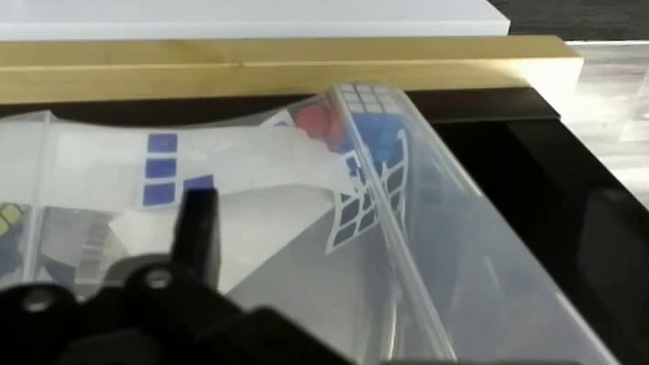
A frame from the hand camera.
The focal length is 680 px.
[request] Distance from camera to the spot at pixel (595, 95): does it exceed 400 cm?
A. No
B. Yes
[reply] A. No
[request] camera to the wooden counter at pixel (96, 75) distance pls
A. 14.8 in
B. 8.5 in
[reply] A. 14.8 in
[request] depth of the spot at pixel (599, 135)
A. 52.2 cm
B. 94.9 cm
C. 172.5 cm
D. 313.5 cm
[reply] C. 172.5 cm
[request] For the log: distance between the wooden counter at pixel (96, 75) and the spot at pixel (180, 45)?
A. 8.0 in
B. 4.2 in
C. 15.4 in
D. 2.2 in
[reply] D. 2.2 in
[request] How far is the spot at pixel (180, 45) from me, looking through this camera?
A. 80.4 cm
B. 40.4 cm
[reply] B. 40.4 cm
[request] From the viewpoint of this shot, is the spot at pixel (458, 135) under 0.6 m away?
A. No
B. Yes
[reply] B. Yes
